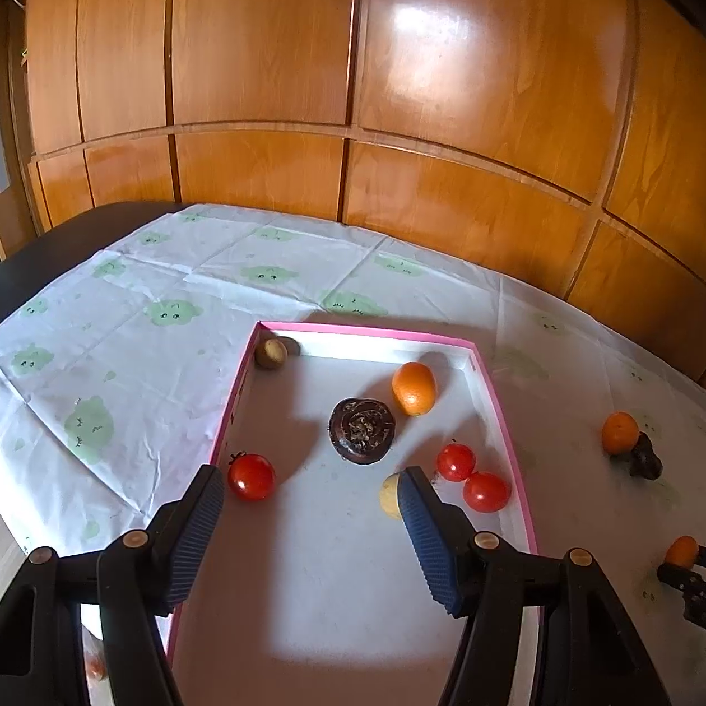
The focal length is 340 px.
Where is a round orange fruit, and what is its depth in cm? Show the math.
Position in the image: (413, 379)
Endpoints: (405, 363), (424, 413)
Size in the image = sqrt((424 - 405)^2 + (413 - 363)^2) = 53 px
True size ≈ 3.8 cm
Distance from the camera = focal length * true size / size in the image = 340 * 3.8 / 53 = 24.4 cm
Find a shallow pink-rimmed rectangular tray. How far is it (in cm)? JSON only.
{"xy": [310, 612], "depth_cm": 15.2}
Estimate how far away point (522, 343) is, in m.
0.324
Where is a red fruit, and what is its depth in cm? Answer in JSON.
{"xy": [456, 460], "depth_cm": 19.7}
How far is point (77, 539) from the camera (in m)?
0.167
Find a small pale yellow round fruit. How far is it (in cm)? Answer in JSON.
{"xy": [388, 491], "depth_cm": 18.5}
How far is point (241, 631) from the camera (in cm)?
14.1
